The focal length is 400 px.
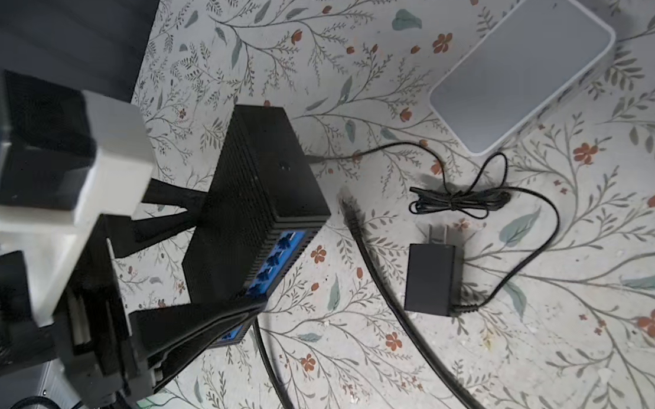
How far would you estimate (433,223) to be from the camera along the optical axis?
0.328m

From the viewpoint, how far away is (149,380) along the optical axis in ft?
0.590

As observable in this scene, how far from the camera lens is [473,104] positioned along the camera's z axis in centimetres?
30.9

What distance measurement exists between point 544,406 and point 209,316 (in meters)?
0.221

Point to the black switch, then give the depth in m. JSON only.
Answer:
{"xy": [264, 194], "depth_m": 0.179}

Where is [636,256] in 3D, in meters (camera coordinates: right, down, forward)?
(0.185, 0.031, 0.254)

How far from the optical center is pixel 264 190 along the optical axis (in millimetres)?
179

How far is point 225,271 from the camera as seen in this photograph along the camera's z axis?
8.46 inches

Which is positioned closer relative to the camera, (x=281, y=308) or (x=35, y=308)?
(x=35, y=308)

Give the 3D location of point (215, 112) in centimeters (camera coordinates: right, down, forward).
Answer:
(-14.8, -10.9, 52.0)

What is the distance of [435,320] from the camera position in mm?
309

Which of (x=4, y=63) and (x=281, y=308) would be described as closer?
(x=281, y=308)

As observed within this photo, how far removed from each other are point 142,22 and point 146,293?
43.5 cm

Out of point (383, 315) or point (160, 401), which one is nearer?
point (383, 315)

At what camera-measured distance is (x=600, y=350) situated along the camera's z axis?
25.1 centimetres

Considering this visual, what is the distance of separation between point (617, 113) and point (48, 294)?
1.105 ft

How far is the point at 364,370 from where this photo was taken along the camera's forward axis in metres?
0.330

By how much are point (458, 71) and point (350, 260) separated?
0.166 m
